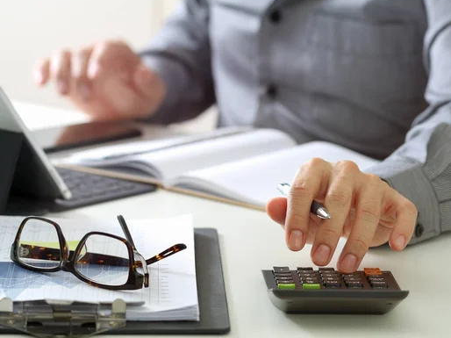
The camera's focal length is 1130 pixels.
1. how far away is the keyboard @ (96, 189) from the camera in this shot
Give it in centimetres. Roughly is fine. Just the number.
122
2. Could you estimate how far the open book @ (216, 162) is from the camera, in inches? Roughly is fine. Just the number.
52
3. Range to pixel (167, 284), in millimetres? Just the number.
910
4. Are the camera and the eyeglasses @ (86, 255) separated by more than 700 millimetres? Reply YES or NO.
YES
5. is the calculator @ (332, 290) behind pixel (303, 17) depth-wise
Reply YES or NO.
NO
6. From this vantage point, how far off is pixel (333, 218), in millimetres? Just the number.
958
